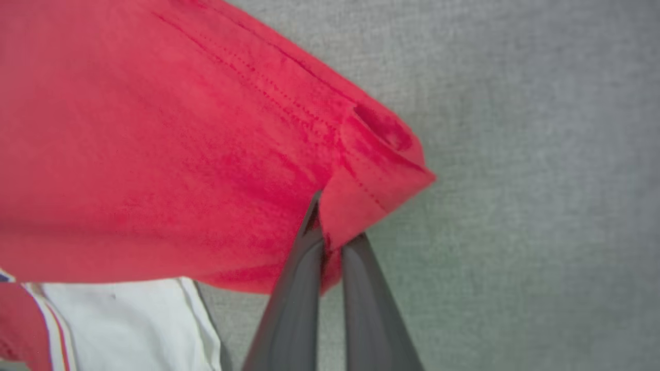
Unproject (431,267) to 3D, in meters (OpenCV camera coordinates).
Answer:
(0.046, 0.038, 0.111)

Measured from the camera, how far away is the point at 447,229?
0.358 feet

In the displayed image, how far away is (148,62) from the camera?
0.394 ft

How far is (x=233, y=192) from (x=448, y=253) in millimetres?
102

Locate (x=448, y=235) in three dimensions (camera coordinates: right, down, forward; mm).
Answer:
(54, 24, 110)

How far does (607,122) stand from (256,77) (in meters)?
0.150

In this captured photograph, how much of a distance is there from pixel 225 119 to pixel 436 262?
0.117 metres

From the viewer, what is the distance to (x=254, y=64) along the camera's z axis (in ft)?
0.374

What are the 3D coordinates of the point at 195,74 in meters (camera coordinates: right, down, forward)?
(-0.063, -0.051, 0.119)

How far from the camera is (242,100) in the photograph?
0.114 metres

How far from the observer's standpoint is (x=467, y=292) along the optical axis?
0.111 metres

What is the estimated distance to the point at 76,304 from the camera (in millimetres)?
141

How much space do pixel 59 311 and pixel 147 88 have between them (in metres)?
0.146

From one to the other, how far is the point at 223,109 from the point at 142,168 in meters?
0.047

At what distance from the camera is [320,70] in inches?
4.32

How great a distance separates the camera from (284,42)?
0.115m

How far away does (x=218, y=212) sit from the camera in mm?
117
